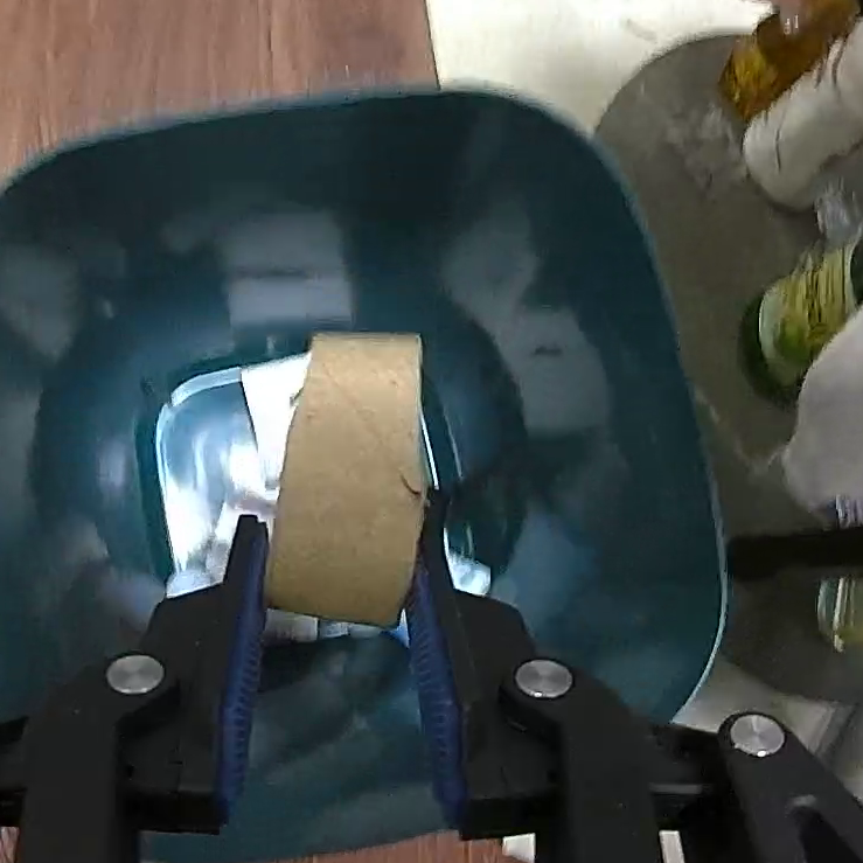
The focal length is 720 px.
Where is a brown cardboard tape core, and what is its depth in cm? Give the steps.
Location: (350, 503)
Edges: (284, 462), (426, 486)
Apparent size = √((426 - 284)² + (486 - 462)²) = 144 px
Physical size ≈ 2.2 cm
Distance = focal length · physical size / apparent size = 720 · 2.2 / 144 = 11.0 cm
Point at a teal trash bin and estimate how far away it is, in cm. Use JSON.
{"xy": [137, 298], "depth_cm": 33.5}
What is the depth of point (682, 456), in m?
0.212
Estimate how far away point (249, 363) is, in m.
0.466
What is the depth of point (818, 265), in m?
0.308
